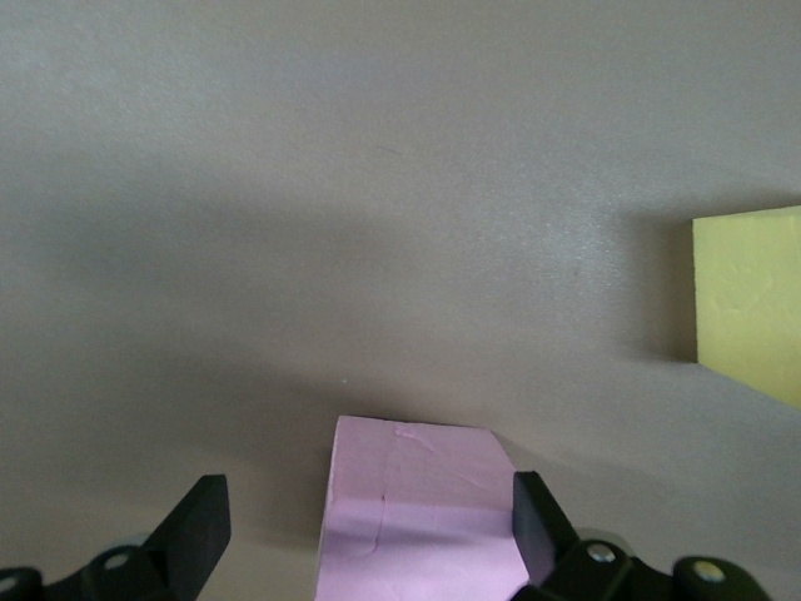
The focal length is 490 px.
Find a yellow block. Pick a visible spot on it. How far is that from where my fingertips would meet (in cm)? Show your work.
Where the fingertips would meet: pixel (371, 478), depth ≈ 16.4 cm
Yellow block: pixel (746, 251), depth ≈ 16.1 cm
Forward = object depth − fingertip depth = 16.1 − 16.4 = -0.3 cm
Right of the fingertips ≈ 12.6 cm
Down from the fingertips ≈ -7.7 cm
Total distance = √(forward² + right² + down²) = √((-0.3)² + 12.6² + (-7.7)²) = 14.8 cm
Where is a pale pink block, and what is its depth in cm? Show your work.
Position in the image: (418, 501)
Edge pixels: (326, 508), (511, 508)
Size in the image = 511 − 326 = 185 px
Actual size ≈ 5.5 cm
Distance = focal length × actual size / size in the image = 490 × 5.5 / 185 = 14.6 cm
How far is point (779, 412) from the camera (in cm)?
20.0
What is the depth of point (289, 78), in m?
0.181
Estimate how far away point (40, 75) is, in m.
0.180
